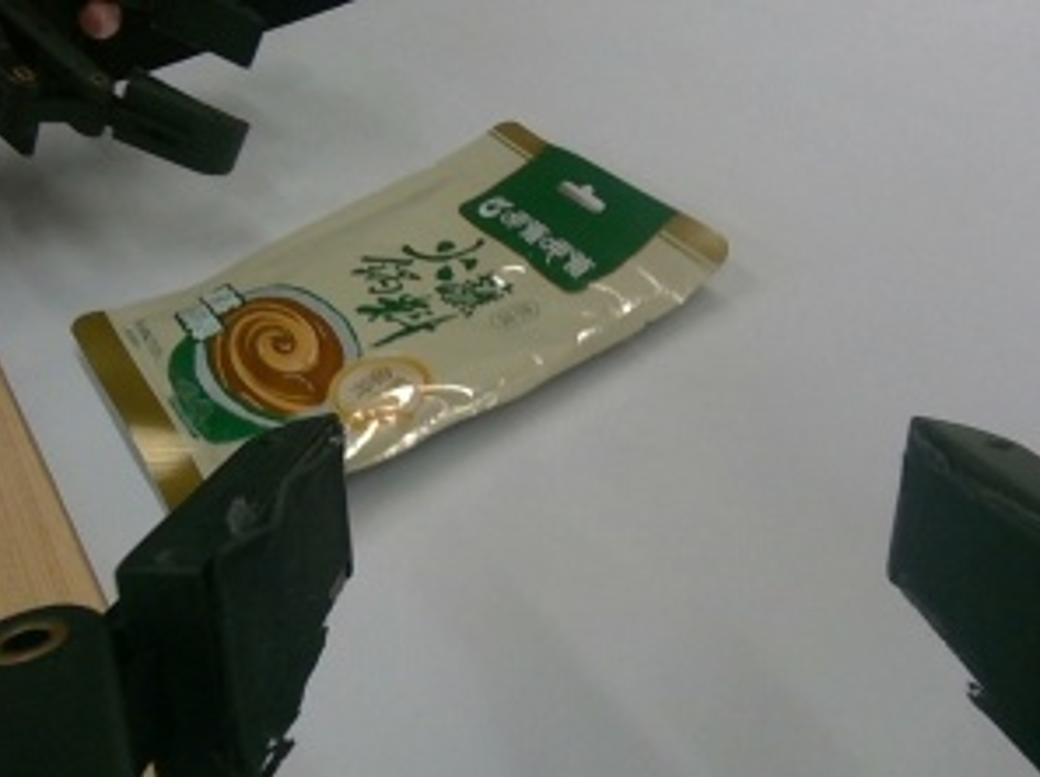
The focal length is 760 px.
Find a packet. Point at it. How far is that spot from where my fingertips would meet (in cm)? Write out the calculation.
Where the fingertips would meet: pixel (615, 463), depth ~ 11.2 cm
Packet: pixel (488, 271), depth ~ 26.3 cm
Ahead = object depth - fingertip depth = 26.3 - 11.2 = 15.1 cm
Right of the fingertips ~ -3.2 cm
Down from the fingertips ~ -5.8 cm
Distance = sqrt(ahead**2 + right**2 + down**2) = sqrt(15.1**2 + (-3.2)**2 + (-5.8)**2) = 16.5 cm
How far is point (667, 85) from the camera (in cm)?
34.4
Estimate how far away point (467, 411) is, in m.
0.22
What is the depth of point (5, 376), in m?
0.25
